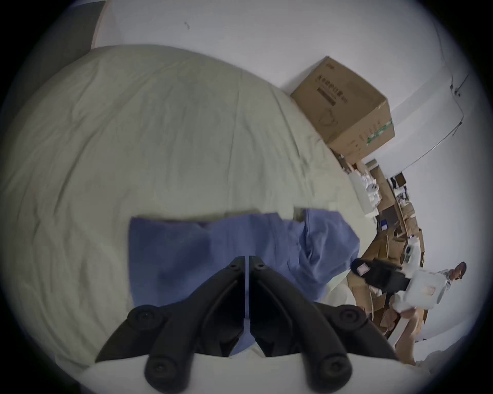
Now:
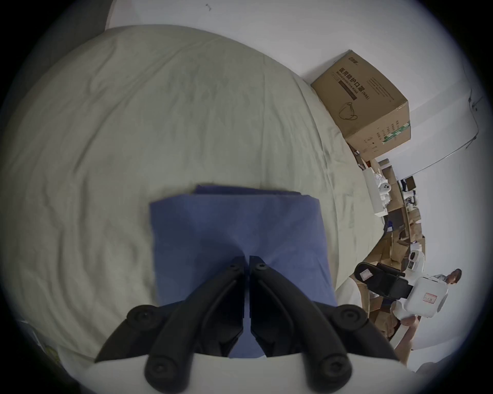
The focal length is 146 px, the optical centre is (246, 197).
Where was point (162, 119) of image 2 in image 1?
[134, 146]
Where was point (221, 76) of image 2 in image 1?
[193, 96]
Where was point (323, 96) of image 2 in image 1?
[302, 105]
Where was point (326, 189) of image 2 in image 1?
[304, 199]
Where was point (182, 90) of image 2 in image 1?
[154, 115]
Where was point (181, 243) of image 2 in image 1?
[150, 260]
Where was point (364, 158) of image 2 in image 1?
[350, 161]
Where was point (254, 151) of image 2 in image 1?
[222, 169]
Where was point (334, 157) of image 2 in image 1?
[313, 165]
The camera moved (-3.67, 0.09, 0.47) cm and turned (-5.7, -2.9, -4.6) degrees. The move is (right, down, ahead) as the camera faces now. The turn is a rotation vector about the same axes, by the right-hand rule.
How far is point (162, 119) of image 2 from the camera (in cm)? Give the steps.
In image 1: (134, 146)
Lens distortion: too large to triangulate
Depth by eye ≈ 15.9 cm
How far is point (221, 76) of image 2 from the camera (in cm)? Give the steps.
In image 1: (193, 96)
Lens distortion: too large to triangulate
Depth by eye ≈ 26.6 cm
